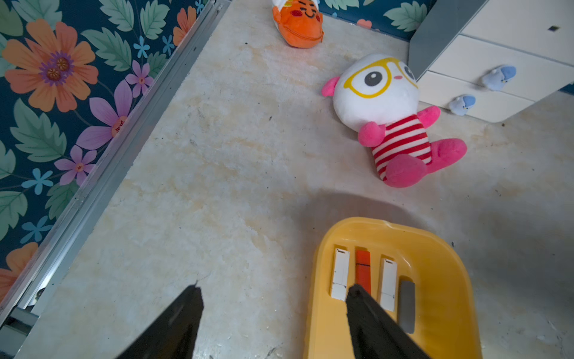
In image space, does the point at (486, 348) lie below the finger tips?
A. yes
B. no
A.
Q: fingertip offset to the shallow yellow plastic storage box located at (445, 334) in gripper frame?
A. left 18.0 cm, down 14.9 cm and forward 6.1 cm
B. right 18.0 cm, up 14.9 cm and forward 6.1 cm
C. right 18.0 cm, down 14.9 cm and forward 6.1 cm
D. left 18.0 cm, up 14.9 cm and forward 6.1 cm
C.
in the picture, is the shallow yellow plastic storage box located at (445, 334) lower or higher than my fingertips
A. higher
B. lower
B.
